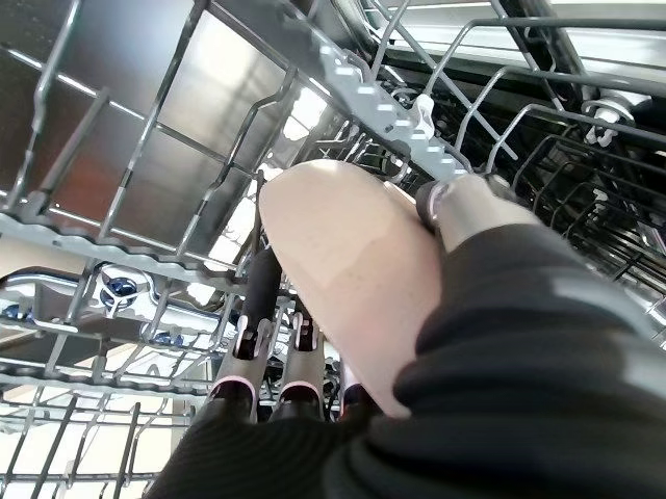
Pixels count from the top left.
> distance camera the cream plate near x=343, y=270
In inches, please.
From the lens, the cream plate near x=343, y=270 is about 3.2 inches away.
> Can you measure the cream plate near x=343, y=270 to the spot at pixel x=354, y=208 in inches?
The distance of the cream plate near x=343, y=270 from the spot at pixel x=354, y=208 is about 0.8 inches.
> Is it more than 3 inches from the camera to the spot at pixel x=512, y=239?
Nope
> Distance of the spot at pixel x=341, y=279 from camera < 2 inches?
Nope
